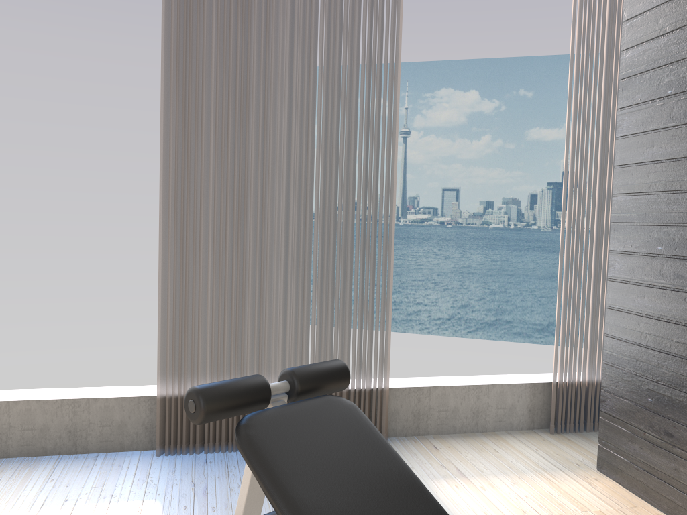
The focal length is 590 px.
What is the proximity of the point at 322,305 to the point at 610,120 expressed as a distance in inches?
72.8

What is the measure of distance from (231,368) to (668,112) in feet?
7.09

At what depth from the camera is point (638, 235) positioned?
250 centimetres

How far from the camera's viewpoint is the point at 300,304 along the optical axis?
2849mm

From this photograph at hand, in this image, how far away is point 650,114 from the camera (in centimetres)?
245

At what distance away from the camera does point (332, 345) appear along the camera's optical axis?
2934 mm

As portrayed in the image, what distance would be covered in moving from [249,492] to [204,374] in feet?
4.63

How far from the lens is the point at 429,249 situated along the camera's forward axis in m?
32.2

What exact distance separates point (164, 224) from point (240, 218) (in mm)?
340

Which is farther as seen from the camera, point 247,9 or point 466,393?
point 466,393

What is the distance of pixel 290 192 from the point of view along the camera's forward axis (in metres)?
2.80

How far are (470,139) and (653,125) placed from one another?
29.9 metres

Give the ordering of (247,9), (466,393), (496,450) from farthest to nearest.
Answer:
(466,393) → (496,450) → (247,9)

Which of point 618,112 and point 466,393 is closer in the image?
point 618,112

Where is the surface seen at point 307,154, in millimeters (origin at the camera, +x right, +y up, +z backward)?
(-170, 486, -2810)

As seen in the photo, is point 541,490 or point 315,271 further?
point 315,271

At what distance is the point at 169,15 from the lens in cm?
266

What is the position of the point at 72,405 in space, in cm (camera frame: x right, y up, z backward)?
(-124, -68, -272)

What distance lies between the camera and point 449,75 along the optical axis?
31.4m

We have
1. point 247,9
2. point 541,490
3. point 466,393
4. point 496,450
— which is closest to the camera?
point 541,490

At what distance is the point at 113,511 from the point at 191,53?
6.30 feet

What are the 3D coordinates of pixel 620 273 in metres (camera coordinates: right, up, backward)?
(1.21, -0.07, -2.60)

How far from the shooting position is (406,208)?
32.4 meters
